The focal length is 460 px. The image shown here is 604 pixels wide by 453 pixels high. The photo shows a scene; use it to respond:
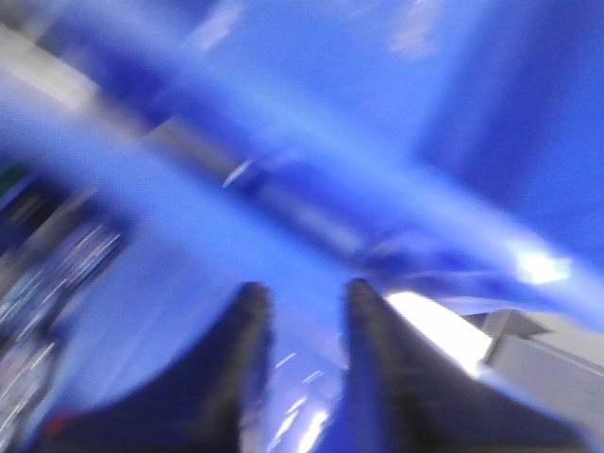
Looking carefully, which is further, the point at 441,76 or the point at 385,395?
the point at 441,76

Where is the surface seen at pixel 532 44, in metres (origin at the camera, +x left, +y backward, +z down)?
(-0.192, -0.393, -0.136)

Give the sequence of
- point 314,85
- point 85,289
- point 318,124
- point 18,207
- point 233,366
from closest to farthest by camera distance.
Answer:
point 233,366 → point 318,124 → point 18,207 → point 85,289 → point 314,85

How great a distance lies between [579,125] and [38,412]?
41.8cm

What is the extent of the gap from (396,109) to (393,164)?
20.0cm

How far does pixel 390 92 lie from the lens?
371 millimetres

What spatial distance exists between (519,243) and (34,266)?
0.752ft

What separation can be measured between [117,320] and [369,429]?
220 millimetres

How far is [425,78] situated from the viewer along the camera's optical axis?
377mm

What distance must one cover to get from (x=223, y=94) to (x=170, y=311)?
15.4 cm

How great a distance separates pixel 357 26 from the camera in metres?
0.38

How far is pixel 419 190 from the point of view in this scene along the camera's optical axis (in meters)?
0.18

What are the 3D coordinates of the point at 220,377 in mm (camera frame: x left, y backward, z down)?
(14, -79, 29)

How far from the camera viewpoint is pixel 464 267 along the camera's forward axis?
0.705 feet

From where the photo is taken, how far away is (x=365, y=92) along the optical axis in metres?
0.37

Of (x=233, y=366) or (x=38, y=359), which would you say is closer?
(x=233, y=366)

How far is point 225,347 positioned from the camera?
0.295 ft

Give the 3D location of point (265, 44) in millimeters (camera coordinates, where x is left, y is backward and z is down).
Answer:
(29, -368, -128)

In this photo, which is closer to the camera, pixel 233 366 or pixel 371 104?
pixel 233 366

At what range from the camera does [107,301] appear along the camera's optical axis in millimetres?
274

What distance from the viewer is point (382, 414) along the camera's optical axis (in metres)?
0.08

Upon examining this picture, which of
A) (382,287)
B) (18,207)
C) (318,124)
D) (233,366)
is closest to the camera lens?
(233,366)

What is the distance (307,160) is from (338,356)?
17.4 centimetres
